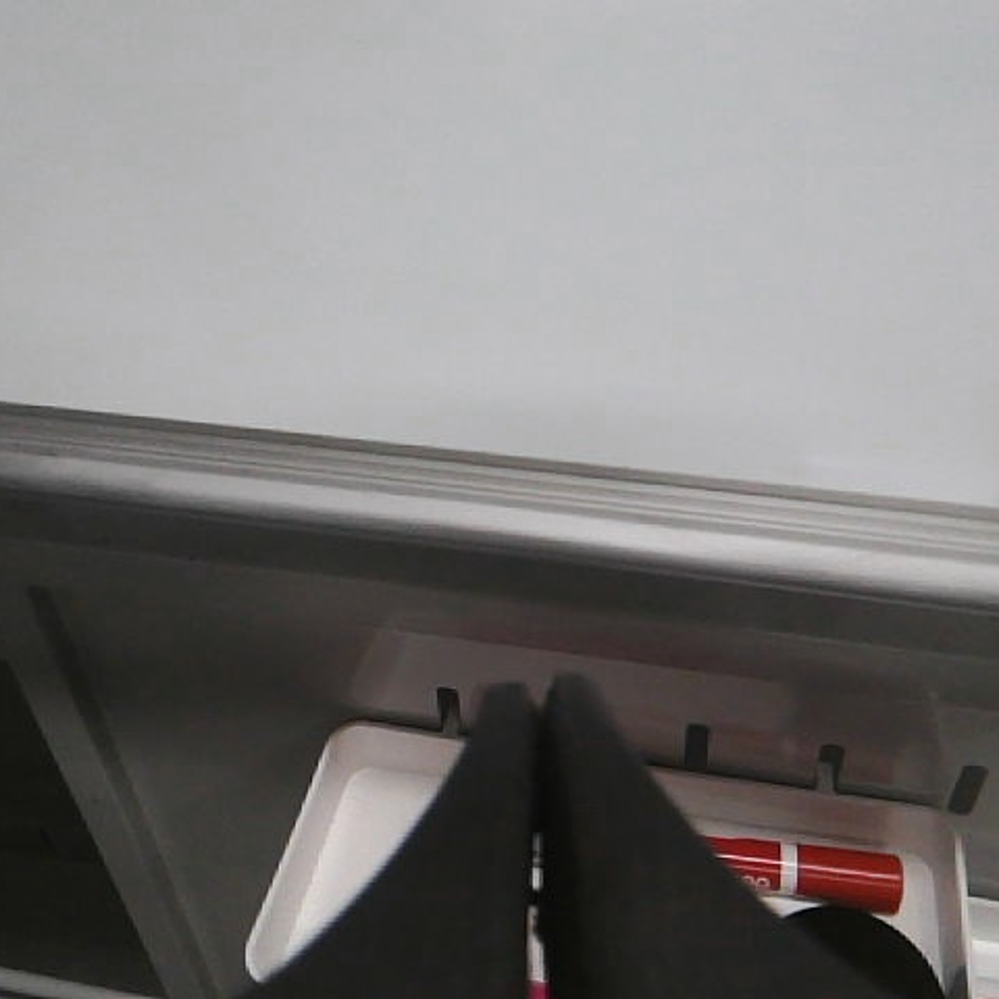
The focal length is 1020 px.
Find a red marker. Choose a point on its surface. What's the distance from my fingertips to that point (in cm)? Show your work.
Where the fingertips would meet: pixel (553, 754), depth ≈ 11.7 cm
Red marker: pixel (860, 879), depth ≈ 31.6 cm
Forward = object depth − fingertip depth = 31.6 − 11.7 = 19.9 cm
Right of the fingertips ≈ 9.6 cm
Down from the fingertips ≈ 9.2 cm
Straight-line distance = √(forward² + right² + down²) = √(19.9² + 9.6² + 9.2²) = 23.9 cm
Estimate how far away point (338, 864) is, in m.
0.340
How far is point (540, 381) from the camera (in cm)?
23.7
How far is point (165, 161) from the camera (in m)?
0.248
